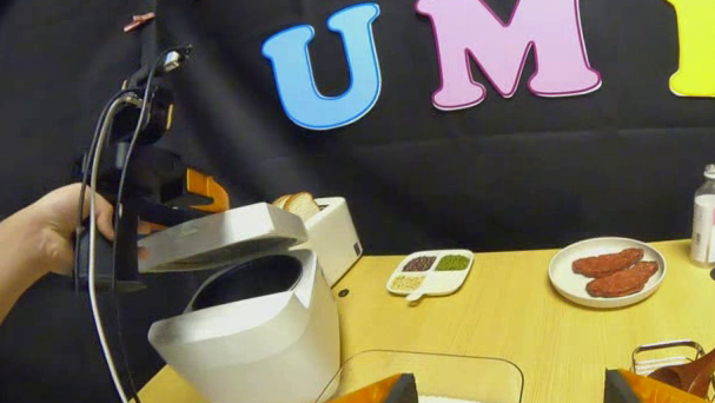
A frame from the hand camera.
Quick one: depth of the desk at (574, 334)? 42.0 centimetres.
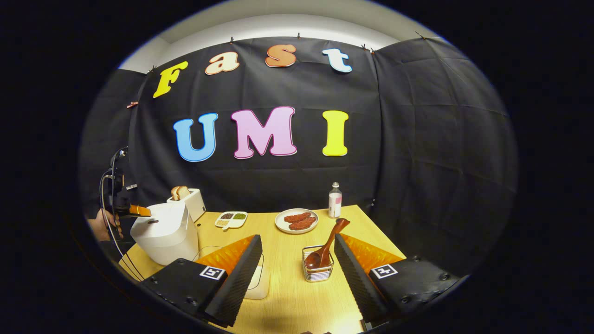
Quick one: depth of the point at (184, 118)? 66.2 centimetres.
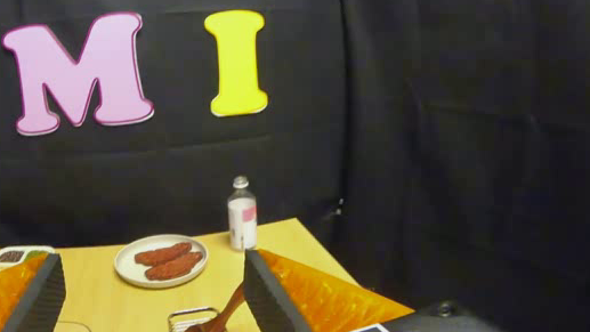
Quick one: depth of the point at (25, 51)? 65.5 centimetres.
